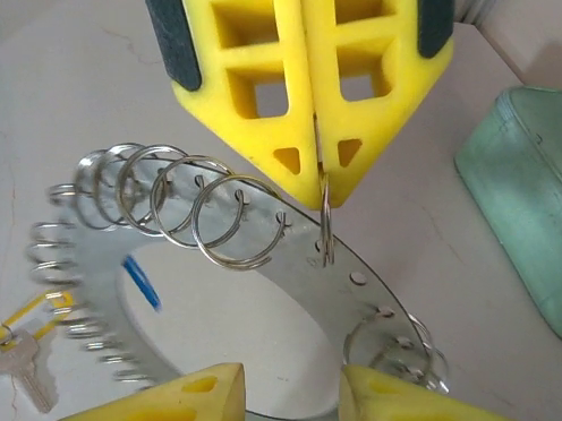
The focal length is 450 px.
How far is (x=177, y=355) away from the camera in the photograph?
0.285 meters

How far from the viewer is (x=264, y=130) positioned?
0.086 metres

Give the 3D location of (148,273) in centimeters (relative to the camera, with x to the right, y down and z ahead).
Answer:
(-9.4, 4.5, 31.9)

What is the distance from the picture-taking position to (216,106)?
0.084m

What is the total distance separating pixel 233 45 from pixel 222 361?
0.801 ft

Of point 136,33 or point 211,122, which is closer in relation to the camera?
point 211,122

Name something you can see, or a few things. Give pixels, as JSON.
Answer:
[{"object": "keyring", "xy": [326, 226]}]

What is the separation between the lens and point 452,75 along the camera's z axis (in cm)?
63.0

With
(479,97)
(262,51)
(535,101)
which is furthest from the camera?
(479,97)

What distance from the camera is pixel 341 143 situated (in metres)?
0.090

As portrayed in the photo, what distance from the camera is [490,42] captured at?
2.563 ft

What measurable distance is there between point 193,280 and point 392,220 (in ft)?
0.638

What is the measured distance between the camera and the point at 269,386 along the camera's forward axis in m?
0.286

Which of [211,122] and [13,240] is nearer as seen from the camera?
[211,122]

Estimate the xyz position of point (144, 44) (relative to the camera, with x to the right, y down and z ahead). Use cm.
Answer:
(-14.9, -18.1, 49.3)

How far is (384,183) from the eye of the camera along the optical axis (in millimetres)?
443

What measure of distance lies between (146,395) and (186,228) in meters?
0.045

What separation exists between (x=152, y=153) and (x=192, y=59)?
0.036 metres
